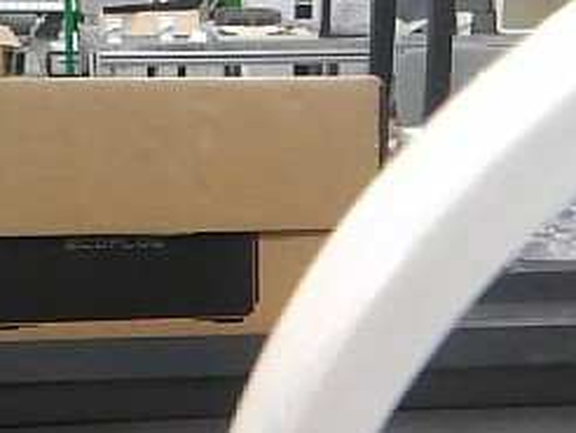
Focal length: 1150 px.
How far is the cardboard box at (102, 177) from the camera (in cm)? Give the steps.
Real span ~ 22.1 cm
Endpoints: (102, 79), (103, 337)
Apparent span = sqrt((103 - 102)**2 + (337 - 79)**2) = 258 px
Distance from the camera = focal length * real span / apparent span = 1150 * 22.1 / 258 = 98.5 cm
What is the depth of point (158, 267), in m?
1.000
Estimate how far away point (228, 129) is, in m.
0.981
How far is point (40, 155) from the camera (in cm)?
95.6
